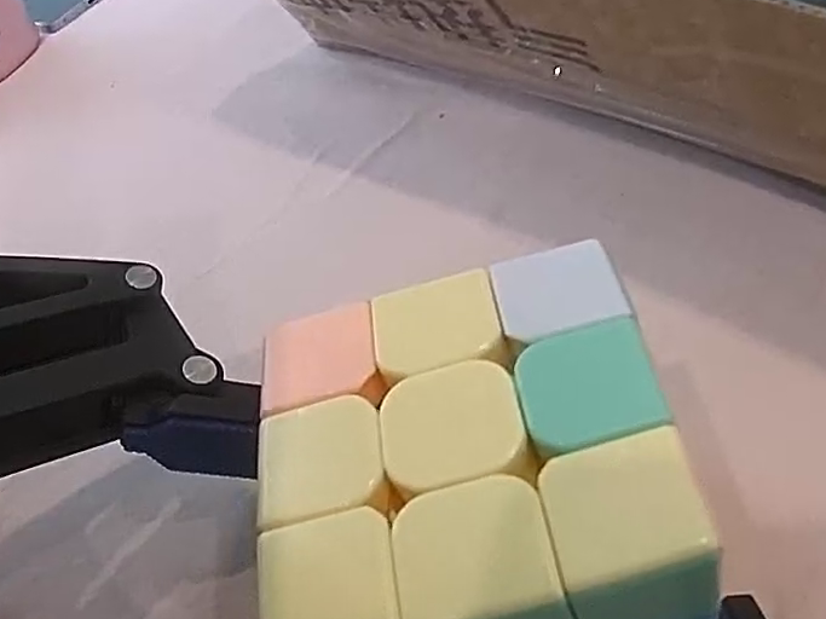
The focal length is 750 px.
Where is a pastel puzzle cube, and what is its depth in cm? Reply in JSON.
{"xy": [486, 549], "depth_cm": 8.7}
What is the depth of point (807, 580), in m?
0.123
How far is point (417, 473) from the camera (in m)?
0.095
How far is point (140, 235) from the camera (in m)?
0.212
